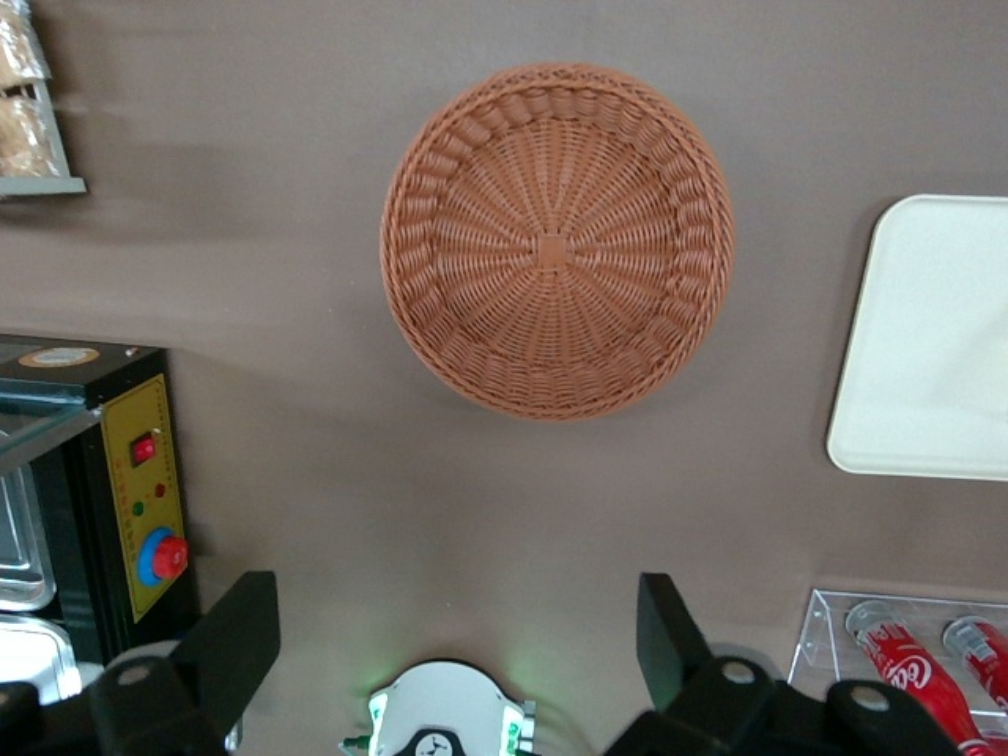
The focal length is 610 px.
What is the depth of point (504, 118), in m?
0.501
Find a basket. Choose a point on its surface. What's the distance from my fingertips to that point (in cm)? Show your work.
Where the fingertips would meet: at (462, 581), depth: about 16.3 cm
Basket: at (558, 216), depth: about 53.5 cm
Ahead = object depth - fingertip depth = 53.5 - 16.3 = 37.2 cm
Right of the fingertips: about 5.6 cm
Down from the fingertips: about -20.1 cm
Total distance = sqrt(ahead^2 + right^2 + down^2) = sqrt(37.2^2 + 5.6^2 + (-20.1)^2) = 42.7 cm
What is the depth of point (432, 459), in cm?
63.8
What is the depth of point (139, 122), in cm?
54.5
